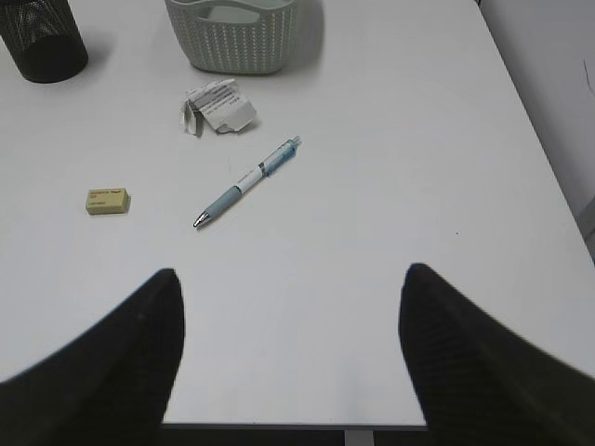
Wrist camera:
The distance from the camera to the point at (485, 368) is 7 centimeters.
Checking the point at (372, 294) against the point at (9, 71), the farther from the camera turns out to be the point at (9, 71).
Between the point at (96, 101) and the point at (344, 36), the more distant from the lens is the point at (344, 36).
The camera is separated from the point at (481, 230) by 41 centimeters.
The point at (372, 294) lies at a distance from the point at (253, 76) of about 30 centimeters.
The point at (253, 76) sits 53 centimeters from the camera.
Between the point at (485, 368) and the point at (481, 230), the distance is 36 centimeters.
